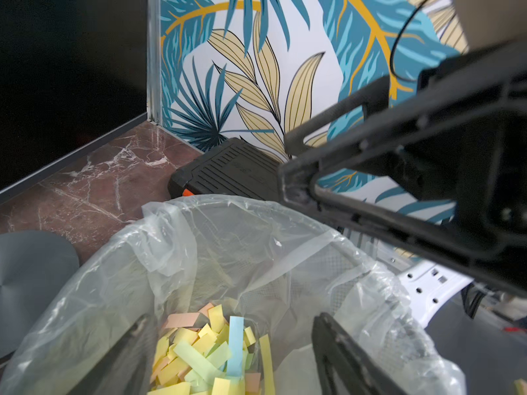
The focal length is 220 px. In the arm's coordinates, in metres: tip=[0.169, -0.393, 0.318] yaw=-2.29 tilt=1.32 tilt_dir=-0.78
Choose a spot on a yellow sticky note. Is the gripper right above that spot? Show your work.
Yellow sticky note: at (266, 353)
Spot straight below the gripper: below the image
Error right in the image ~ 0.094 m
Error up in the image ~ 0.048 m
Image right, in the arm's axes = (cos(yaw), sin(yaw)) = (cos(-2.29), sin(-2.29)) = (-0.659, -0.752)
Image up, in the arm's axes = (-sin(yaw), cos(yaw)) = (0.752, -0.659)
Move = error right * image right + error up * image up = 0.094 * (-0.659, -0.752) + 0.048 * (0.752, -0.659) = (-0.026, -0.102) m
New position = tip + move = (0.169, -0.393) + (-0.026, -0.102) = (0.143, -0.495) m
Distance to move = sqrt((-0.026)**2 + (-0.102)**2) = 0.105 m
Lined up (within 0.02 m)? 0.105 >= 0.02, so no
